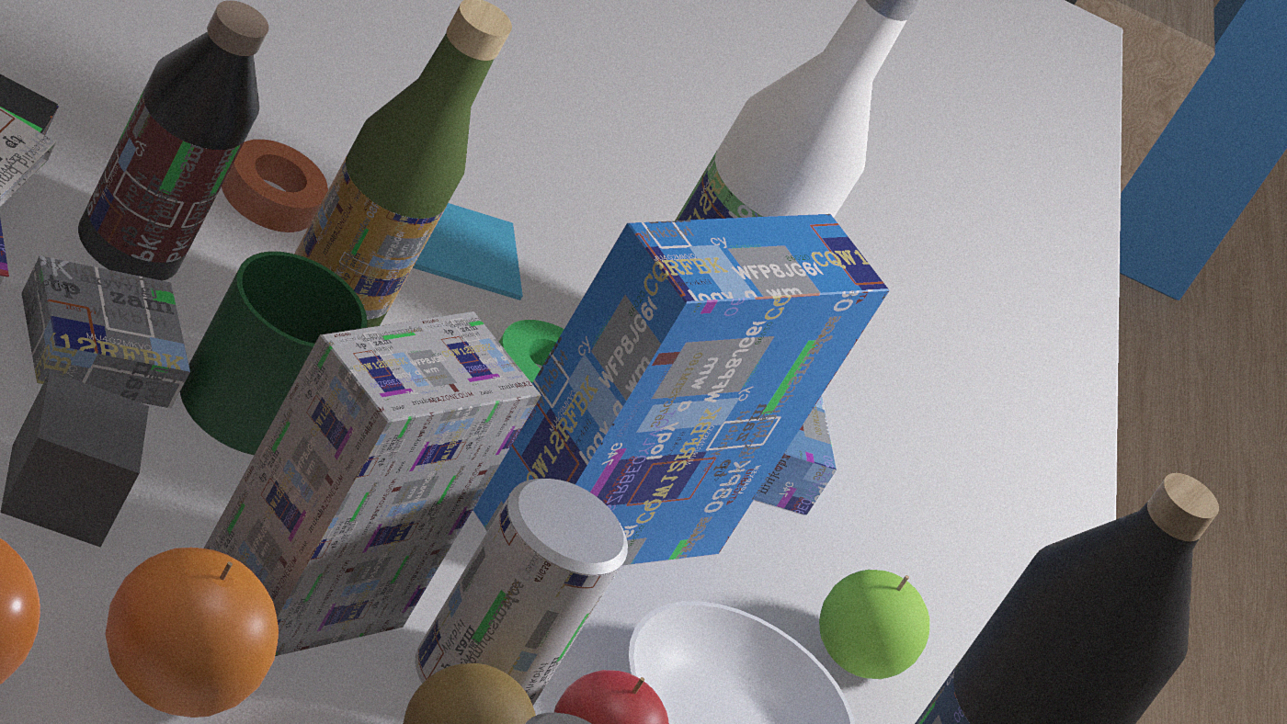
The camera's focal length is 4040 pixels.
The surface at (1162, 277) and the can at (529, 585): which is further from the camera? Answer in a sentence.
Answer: Seen from the camera, of the surface at (1162, 277) and the can at (529, 585) the further one is the surface at (1162, 277).
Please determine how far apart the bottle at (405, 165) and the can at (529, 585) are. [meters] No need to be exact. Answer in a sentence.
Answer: The direct distance between the bottle at (405, 165) and the can at (529, 585) works out to 0.3 meters.
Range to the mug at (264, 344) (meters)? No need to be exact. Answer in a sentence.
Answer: The mug at (264, 344) sits 2.1 meters from the camera.
